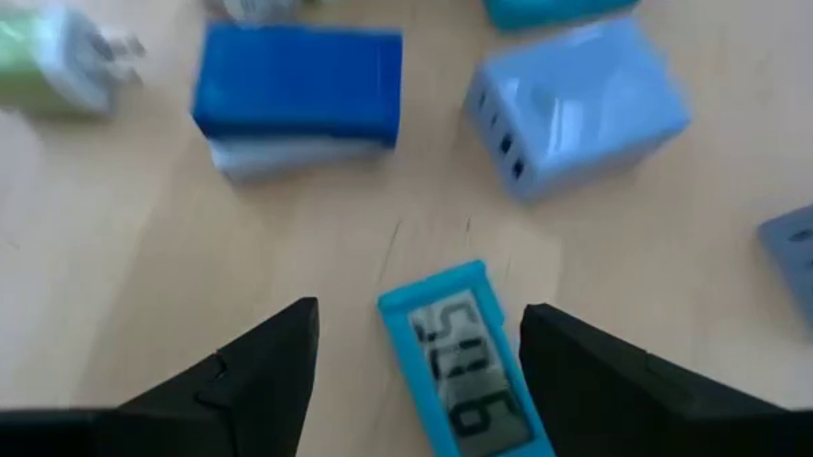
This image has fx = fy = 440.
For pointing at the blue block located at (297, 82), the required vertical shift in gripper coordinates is up.
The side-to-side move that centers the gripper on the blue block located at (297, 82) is 0.035 m to the left.
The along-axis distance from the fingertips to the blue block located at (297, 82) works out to 0.040 m.
